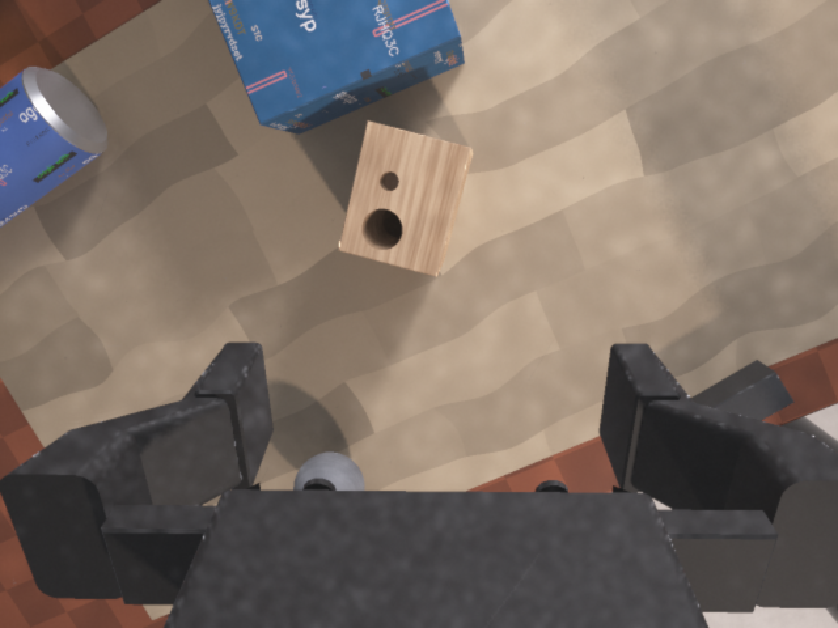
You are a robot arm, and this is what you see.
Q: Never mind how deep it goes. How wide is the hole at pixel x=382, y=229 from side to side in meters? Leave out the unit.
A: 0.020
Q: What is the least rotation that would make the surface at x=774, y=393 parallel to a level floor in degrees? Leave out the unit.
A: 0
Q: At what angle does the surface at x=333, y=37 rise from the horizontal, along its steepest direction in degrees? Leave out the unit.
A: 0
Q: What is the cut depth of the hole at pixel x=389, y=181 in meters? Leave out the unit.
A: 0.010
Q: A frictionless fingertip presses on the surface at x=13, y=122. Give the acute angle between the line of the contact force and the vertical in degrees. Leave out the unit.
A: 1
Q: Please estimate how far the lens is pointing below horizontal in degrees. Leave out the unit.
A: 77
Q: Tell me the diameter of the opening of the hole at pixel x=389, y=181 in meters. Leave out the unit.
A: 0.009
